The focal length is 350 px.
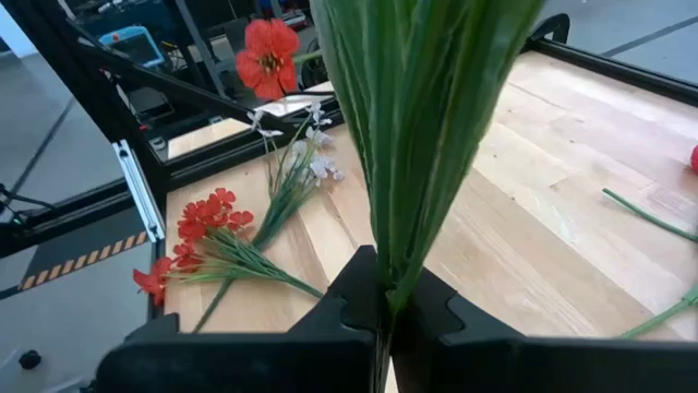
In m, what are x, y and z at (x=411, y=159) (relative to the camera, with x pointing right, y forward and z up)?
(0.012, 0.071, 0.008)

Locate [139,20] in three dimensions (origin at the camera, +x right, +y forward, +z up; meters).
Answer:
(-1.259, 2.076, 1.060)

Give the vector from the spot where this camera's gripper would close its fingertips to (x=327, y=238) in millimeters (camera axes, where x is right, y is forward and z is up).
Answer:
(-38, 320, -30)

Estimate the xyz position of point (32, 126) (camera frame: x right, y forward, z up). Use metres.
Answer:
(-2.972, 3.257, 0.674)

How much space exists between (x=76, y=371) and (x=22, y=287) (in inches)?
29.90

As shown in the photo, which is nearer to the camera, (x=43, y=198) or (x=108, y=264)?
(x=108, y=264)

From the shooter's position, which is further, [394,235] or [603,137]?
[603,137]

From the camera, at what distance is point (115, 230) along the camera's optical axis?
191.7 cm

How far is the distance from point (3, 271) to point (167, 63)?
1484mm

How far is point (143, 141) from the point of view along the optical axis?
0.518m

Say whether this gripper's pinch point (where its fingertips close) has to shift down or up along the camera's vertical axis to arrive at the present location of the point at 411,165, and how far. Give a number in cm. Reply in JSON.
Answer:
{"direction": "up", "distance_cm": 2.5}

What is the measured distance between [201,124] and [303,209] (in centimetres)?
240.9

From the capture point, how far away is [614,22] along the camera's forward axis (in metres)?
2.633

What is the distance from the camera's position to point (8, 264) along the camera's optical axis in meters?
1.902

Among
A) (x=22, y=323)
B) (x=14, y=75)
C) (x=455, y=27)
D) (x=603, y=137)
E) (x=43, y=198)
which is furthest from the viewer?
(x=14, y=75)

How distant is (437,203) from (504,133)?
0.490 metres

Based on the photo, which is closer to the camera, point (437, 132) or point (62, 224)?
point (437, 132)

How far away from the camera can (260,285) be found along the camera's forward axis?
0.397 m

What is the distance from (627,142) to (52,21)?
0.708 meters

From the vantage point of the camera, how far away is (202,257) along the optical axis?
429 millimetres

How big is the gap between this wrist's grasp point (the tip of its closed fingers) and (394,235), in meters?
0.033

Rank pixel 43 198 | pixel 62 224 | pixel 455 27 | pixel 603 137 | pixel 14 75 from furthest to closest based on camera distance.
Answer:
pixel 14 75
pixel 43 198
pixel 62 224
pixel 603 137
pixel 455 27

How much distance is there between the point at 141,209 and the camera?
49.4 cm

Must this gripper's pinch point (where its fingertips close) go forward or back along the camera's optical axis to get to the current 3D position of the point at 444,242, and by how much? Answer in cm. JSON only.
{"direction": "forward", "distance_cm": 28.0}

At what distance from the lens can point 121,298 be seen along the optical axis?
5.111ft

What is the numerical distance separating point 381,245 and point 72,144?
11.947 ft

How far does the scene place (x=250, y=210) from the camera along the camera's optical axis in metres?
0.497
